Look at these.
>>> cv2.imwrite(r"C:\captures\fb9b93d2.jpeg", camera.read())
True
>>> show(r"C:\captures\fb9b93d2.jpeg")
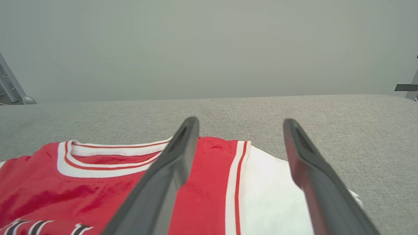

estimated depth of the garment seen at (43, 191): 21.6 centimeters
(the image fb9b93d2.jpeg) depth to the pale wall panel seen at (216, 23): 45.8 centimeters
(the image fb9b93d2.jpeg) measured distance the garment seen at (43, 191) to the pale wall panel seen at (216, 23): 40.5 centimeters
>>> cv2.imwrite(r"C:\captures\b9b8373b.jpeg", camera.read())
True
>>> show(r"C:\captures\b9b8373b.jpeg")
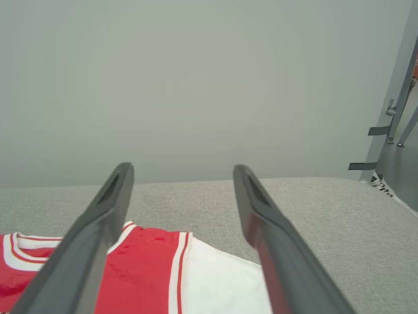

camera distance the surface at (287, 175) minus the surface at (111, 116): 9.5 centimeters
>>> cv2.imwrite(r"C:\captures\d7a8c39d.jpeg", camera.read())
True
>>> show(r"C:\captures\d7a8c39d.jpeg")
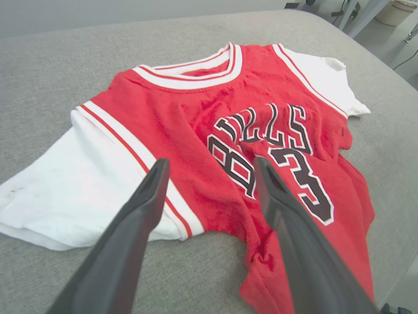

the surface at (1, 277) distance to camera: 12.8 centimeters
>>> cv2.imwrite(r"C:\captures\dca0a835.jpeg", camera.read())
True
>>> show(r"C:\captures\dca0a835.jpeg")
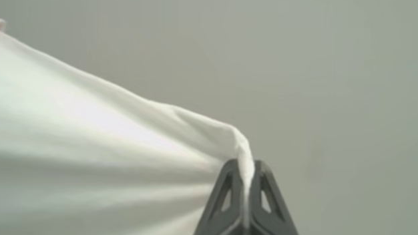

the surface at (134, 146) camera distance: 15.0 centimeters
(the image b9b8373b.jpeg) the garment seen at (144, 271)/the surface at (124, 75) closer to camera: the garment seen at (144, 271)
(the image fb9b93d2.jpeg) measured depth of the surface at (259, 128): 28.5 centimeters
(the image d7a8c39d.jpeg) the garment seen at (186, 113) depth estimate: 21.8 centimeters
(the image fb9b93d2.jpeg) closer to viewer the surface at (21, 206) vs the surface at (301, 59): the surface at (21, 206)
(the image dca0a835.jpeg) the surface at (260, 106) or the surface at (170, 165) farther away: the surface at (260, 106)
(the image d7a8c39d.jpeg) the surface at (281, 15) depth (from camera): 42.3 centimeters
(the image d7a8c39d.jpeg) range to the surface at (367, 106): 32.3 centimeters
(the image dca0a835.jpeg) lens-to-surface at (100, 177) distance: 15.3 centimeters
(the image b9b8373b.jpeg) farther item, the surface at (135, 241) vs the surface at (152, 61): the surface at (152, 61)
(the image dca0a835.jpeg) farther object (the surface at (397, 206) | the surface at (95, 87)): the surface at (397, 206)
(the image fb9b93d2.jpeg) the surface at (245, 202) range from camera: 19.6 centimeters
